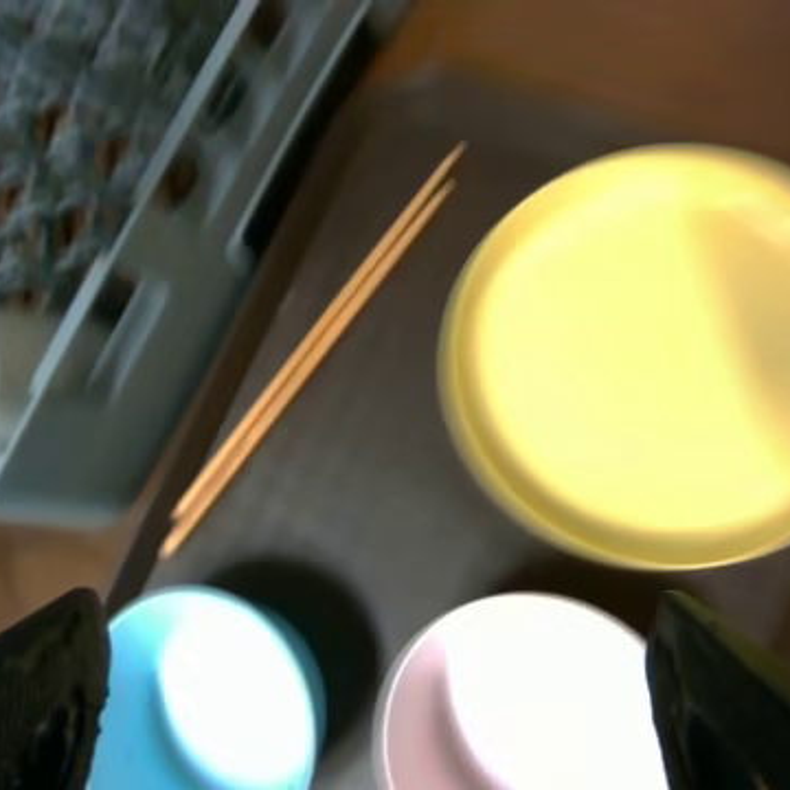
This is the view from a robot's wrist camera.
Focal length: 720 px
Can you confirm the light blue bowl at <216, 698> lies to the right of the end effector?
no
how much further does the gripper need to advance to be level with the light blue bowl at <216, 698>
18.8 centimeters.
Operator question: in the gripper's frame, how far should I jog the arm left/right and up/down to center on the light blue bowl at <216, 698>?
Left: 7.8 centimeters; down: 21.8 centimeters.
